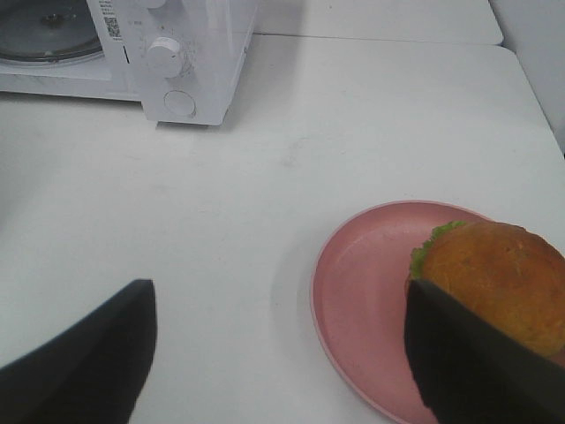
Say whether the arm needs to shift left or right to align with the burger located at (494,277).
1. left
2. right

2.

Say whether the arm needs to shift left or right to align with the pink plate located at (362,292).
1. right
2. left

1.

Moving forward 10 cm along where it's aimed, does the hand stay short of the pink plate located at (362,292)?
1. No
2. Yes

2.

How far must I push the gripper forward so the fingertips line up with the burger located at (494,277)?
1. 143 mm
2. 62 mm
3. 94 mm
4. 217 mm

1.

